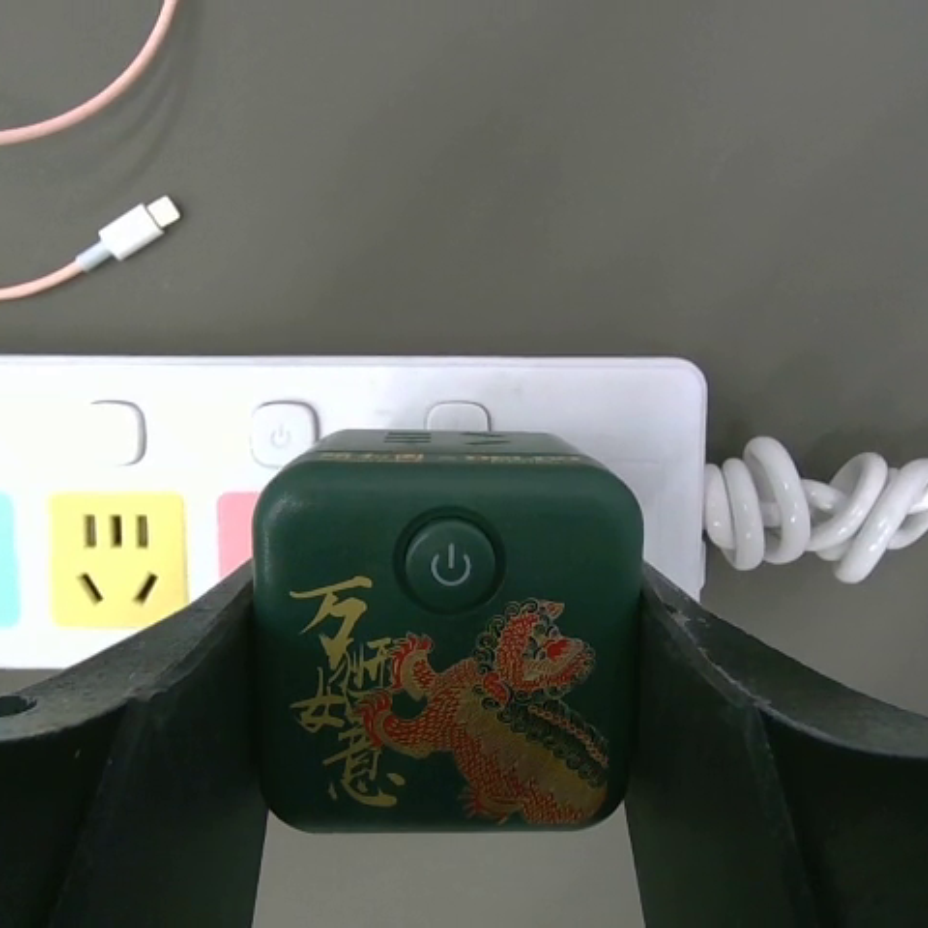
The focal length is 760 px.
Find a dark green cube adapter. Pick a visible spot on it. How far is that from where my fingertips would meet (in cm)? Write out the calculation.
Where the fingertips would meet: pixel (450, 573), depth ≈ 14.9 cm
Dark green cube adapter: pixel (451, 575), depth ≈ 11.2 cm
Forward = object depth - fingertip depth = 11.2 - 14.9 = -3.7 cm
Right of the fingertips ≈ 0.1 cm
Down from the fingertips ≈ -0.5 cm
Total distance = sqrt(forward^2 + right^2 + down^2) = sqrt((-3.7)^2 + 0.1^2 + (-0.5)^2) = 3.7 cm
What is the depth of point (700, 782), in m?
0.092
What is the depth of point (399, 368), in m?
0.186
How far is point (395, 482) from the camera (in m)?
0.112
